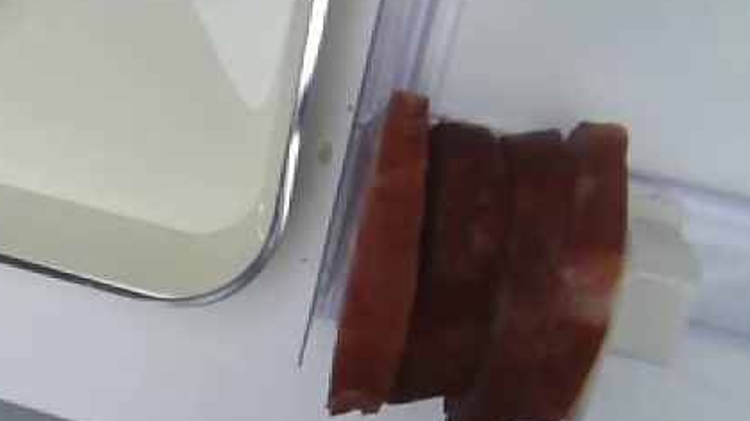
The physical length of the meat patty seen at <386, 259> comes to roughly 61 millimetres.
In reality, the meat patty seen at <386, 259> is 11 millimetres wide.
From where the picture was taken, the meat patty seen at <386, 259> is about 153 millimetres away.
